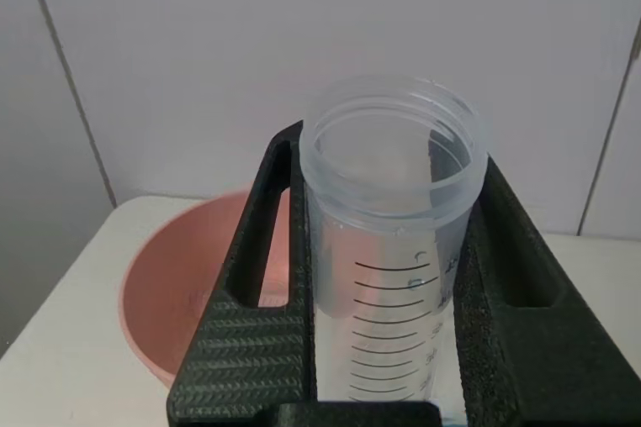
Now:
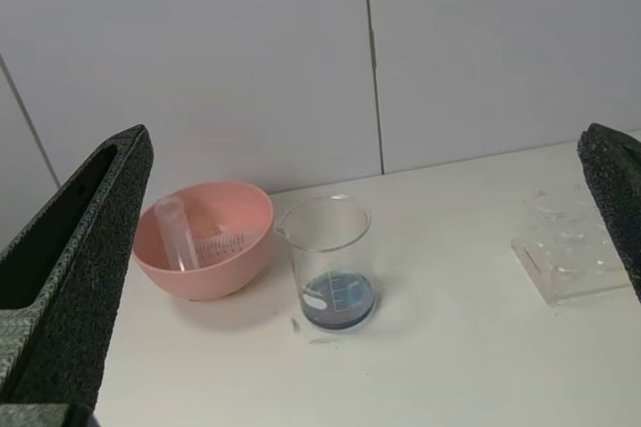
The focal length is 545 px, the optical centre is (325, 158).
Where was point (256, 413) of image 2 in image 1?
out of view
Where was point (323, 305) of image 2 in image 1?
out of view
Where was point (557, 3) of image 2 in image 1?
out of view
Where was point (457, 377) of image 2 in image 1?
out of view
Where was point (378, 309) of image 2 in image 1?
out of view
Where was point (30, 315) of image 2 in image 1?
on the gripper
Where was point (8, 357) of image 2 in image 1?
on the gripper
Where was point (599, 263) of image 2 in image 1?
out of view
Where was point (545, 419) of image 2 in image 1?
out of view
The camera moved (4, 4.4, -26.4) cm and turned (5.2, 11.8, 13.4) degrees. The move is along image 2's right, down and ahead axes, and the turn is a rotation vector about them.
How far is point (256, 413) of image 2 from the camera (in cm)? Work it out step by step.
Same point in image 1: out of view, so can't triangulate
Depth by eye ~ 45.4 cm
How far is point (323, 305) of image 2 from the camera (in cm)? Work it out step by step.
Same point in image 1: out of view, so can't triangulate
Depth by eye ~ 50.1 cm
